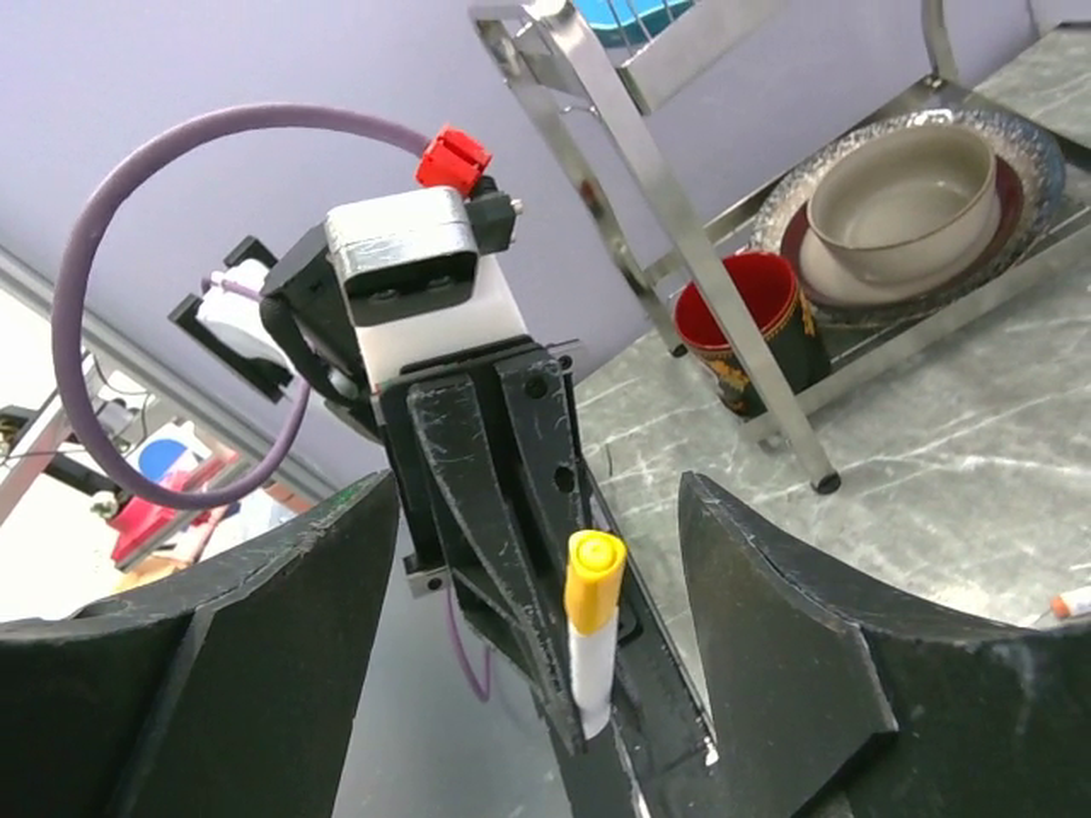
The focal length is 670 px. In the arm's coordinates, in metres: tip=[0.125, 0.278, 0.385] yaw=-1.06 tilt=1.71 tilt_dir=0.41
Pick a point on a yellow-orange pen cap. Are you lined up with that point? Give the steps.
Yellow-orange pen cap: at (597, 553)
Going straight down, the gripper lands: below the picture
Offset right in the picture ≈ 0.008 m
Offset up in the picture ≈ -0.012 m (measured parallel to the ground, though from here the point appears above the landing spot)
Picture right, in the arm's axes = (cos(yaw), sin(yaw)) = (cos(-1.06), sin(-1.06)) = (0.489, -0.872)
Picture up, in the arm's axes = (-sin(yaw), cos(yaw)) = (0.872, 0.489)
Move = offset right × picture right + offset up × picture up = 0.008 × (0.489, -0.872) + (-0.012) × (0.872, 0.489) = (-0.007, -0.013) m
New position = tip + move = (0.125, 0.278) + (-0.007, -0.013) = (0.118, 0.265) m
Length of the move = √((-0.007)² + (-0.013)²) = 0.015 m
Lined up (within 0.02 m)? 0.015 < 0.02, so yes
